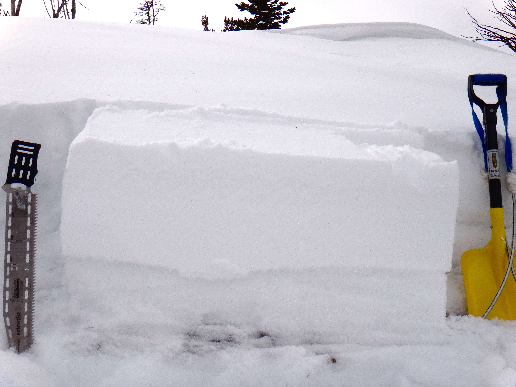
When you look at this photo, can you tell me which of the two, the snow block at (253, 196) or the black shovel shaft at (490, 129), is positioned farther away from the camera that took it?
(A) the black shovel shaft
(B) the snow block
(A)
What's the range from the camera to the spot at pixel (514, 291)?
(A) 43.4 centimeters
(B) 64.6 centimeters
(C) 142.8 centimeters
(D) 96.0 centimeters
(D)
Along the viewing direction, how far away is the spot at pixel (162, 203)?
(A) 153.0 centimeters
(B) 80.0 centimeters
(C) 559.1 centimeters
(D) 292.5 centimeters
(B)
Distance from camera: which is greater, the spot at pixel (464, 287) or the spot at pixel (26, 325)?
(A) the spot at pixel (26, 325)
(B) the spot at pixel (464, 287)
(B)
